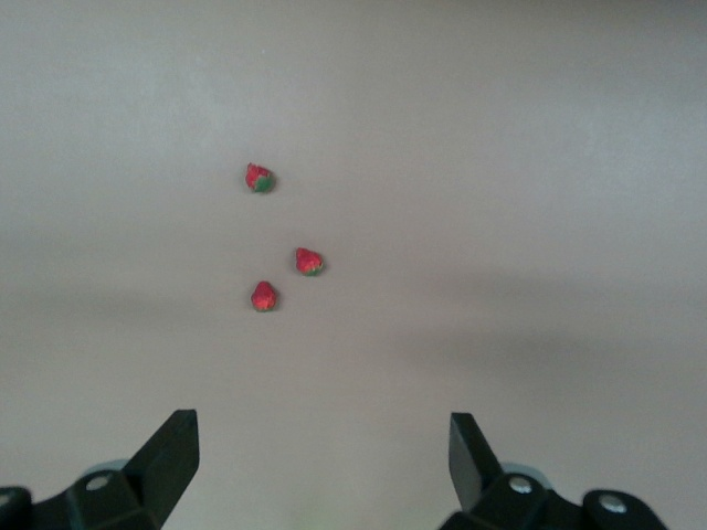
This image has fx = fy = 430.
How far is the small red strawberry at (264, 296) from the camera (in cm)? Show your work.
Real size ≈ 3.8 cm
Opposite edges: (264, 282), (264, 311)
Size in pixels = 311 − 282 = 29 px
Depth = focal length × real size ÷ size in pixels = 430 × 3.8 ÷ 29 = 56.3 cm
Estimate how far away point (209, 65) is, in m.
0.509
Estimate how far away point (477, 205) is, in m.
0.540
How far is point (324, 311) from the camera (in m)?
0.576
